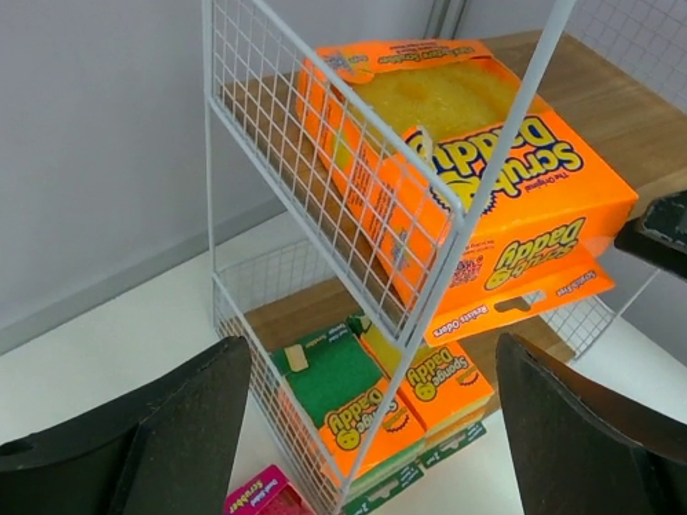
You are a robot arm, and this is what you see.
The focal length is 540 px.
> What is the true 3D distance from the spot at pixel (117, 168) to the spot at pixel (547, 81)? (in inches)
13.3 inches.
> What is the true 3D distance from the spot at pixel (86, 467) to the spot at pixel (548, 471)? (in inches)
3.2 inches.
> Which sits further from the lens, the spot at pixel (468, 362) or the spot at pixel (547, 81)?
The spot at pixel (468, 362).
> Work out how far the spot at pixel (468, 362) is from the spot at pixel (170, 218). (in inches)
12.3 inches.
> Which of the two, the spot at pixel (170, 218) or the spot at pixel (86, 467), is further from the camera?
The spot at pixel (170, 218).
> In this image, which is closer: the spot at pixel (548, 471) or the spot at pixel (117, 168)?
The spot at pixel (548, 471).
> Checking: how far is the spot at pixel (6, 296) from my camera right now? (in inches)
17.6 inches.
